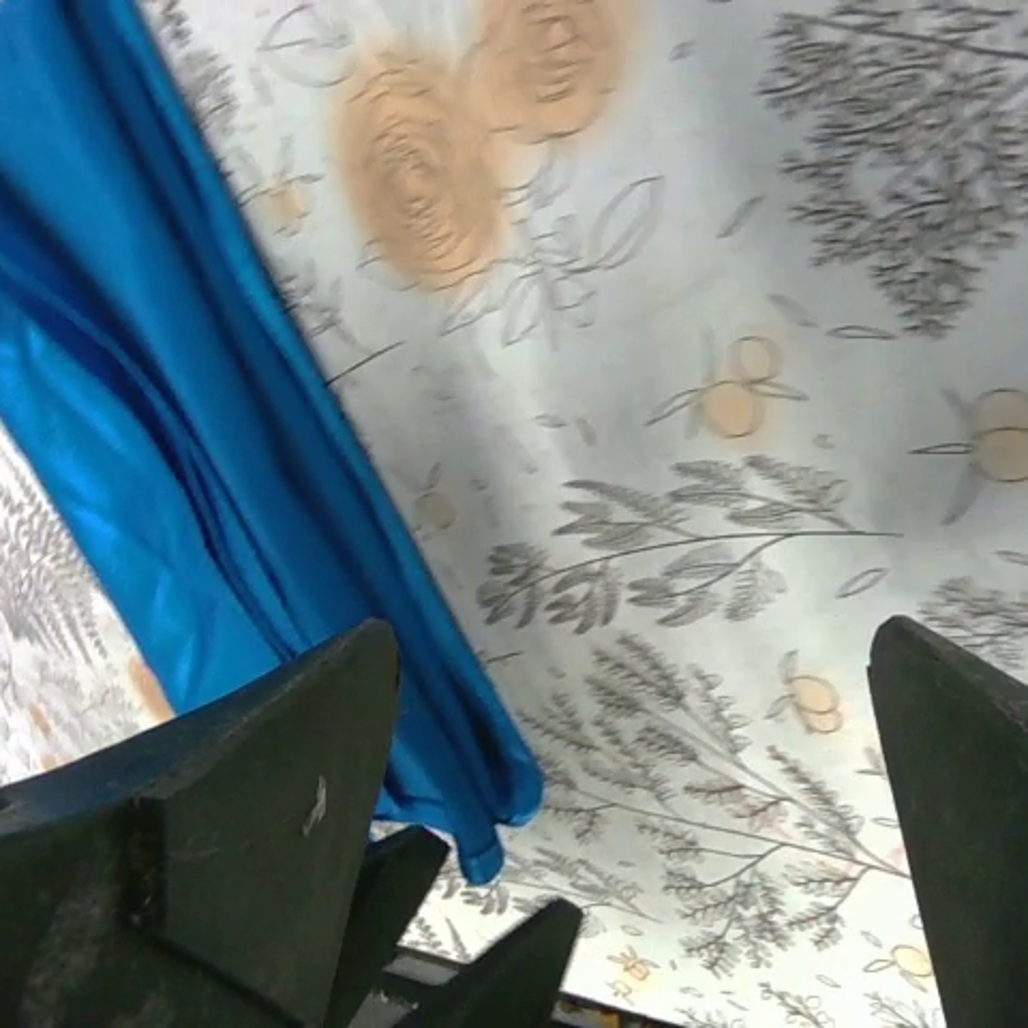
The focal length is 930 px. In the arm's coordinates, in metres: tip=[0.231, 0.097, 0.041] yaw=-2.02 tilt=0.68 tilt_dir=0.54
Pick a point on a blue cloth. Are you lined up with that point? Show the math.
Blue cloth: pixel (46, 213)
Where the gripper would land if lowered vertically: (743, 539)
Error right in the image ≈ -0.200 m
Error up in the image ≈ 0.042 m
Image right, in the arm's axes = (cos(yaw), sin(yaw)) = (cos(-2.02), sin(-2.02)) = (-0.434, -0.901)
Image up, in the arm's axes = (-sin(yaw), cos(yaw)) = (0.901, -0.434)
Move = error right · image right + error up · image up = -0.200 · (-0.434, -0.901) + 0.042 · (0.901, -0.434) = (0.125, 0.162) m
New position = tip + move = (0.231, 0.097) + (0.125, 0.162) = (0.356, 0.259) m
Length of the move = √(0.125² + 0.162²) = 0.205 m
Lined up (within 0.02 m)? 0.205 ≥ 0.02, so no
